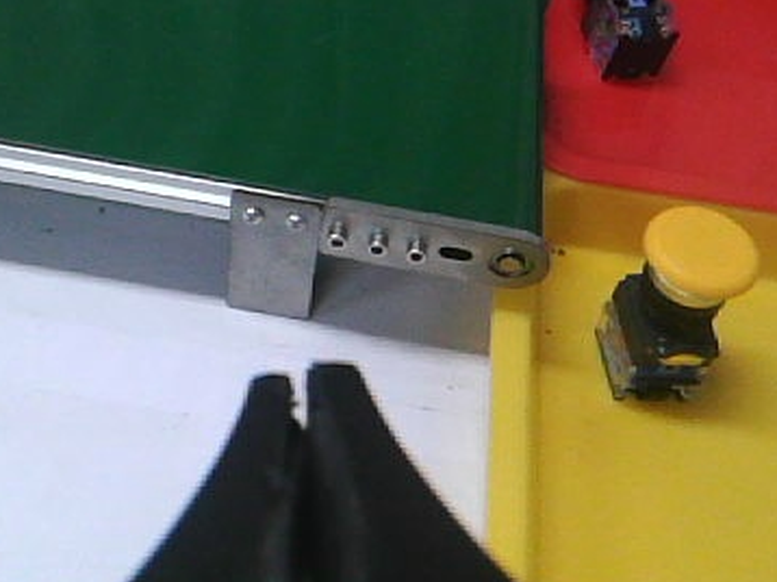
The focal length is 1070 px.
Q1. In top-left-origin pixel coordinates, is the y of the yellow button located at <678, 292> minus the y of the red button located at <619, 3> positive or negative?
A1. positive

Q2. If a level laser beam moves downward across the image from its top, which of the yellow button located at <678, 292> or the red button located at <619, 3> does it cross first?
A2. the red button

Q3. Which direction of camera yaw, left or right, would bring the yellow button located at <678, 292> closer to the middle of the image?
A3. right

